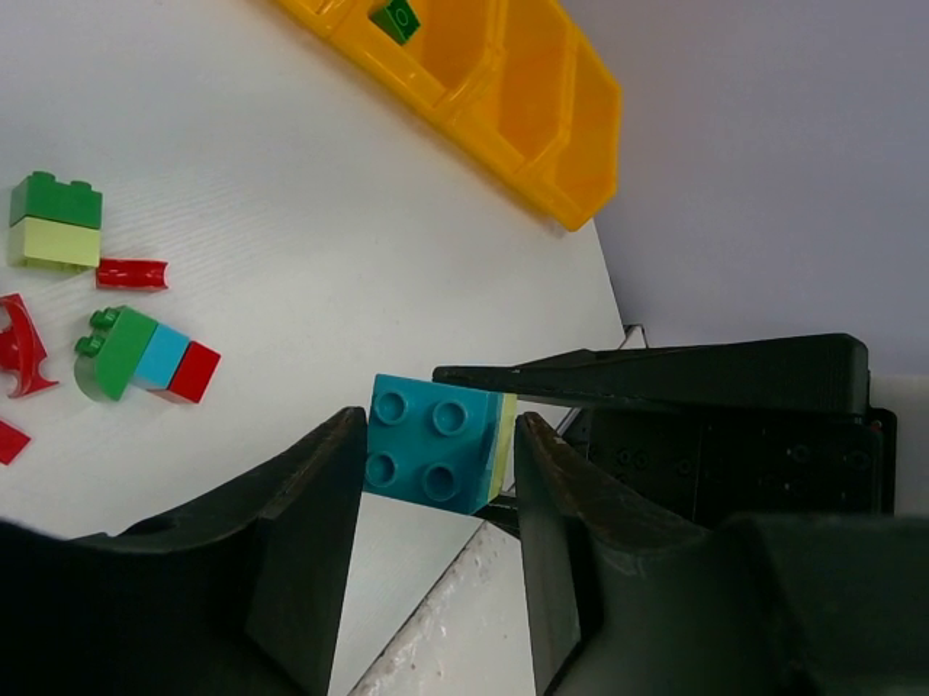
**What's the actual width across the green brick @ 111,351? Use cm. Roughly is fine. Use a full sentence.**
The real width of the green brick @ 111,351 is roughly 3 cm.

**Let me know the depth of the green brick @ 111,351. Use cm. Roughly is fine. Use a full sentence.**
The distance from the camera to the green brick @ 111,351 comes out to 28 cm.

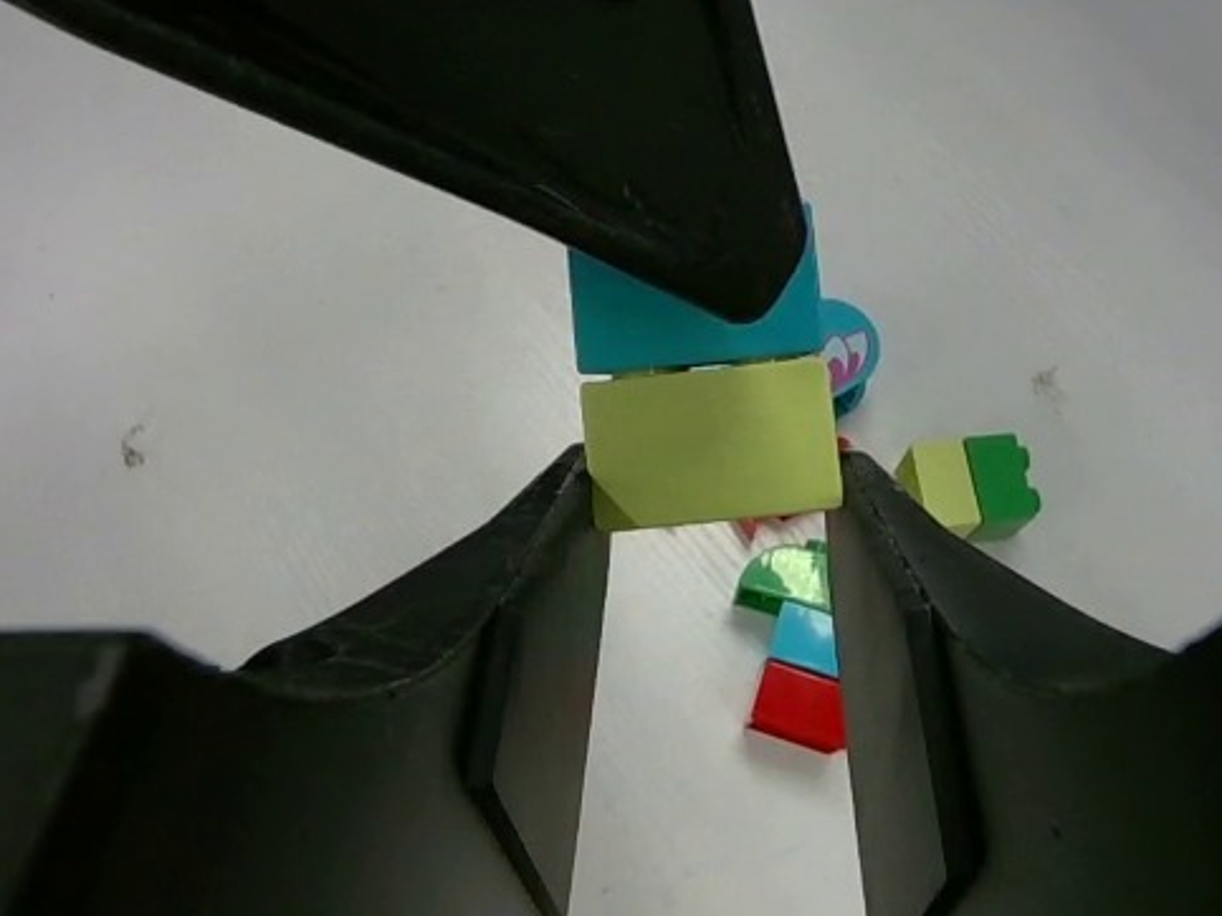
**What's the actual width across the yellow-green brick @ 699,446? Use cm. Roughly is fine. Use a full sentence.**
The real width of the yellow-green brick @ 699,446 is roughly 2 cm.

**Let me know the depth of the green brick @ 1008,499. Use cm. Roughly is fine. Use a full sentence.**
The distance from the camera to the green brick @ 1008,499 comes out to 35 cm.

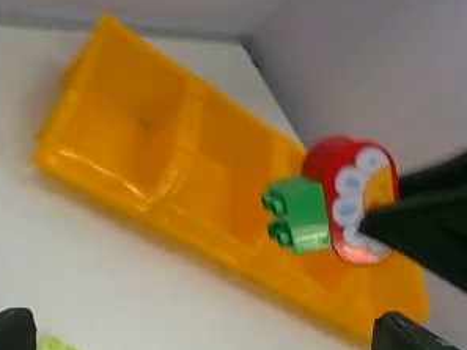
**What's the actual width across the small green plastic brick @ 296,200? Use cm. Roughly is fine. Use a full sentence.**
The real width of the small green plastic brick @ 296,200 is roughly 3 cm.

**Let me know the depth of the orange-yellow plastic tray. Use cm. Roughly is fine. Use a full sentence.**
The distance from the camera to the orange-yellow plastic tray comes out to 67 cm.

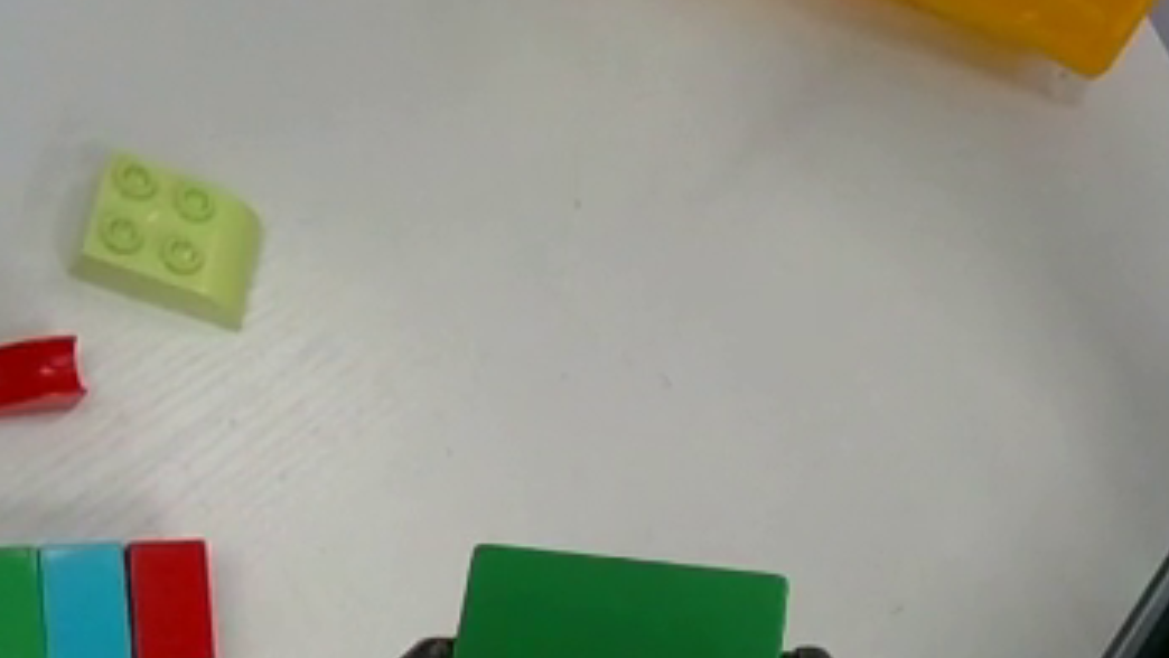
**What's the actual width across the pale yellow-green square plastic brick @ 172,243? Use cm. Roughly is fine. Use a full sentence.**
The real width of the pale yellow-green square plastic brick @ 172,243 is roughly 4 cm.

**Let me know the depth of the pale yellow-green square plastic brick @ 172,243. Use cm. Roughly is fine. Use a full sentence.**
The distance from the camera to the pale yellow-green square plastic brick @ 172,243 comes out to 35 cm.

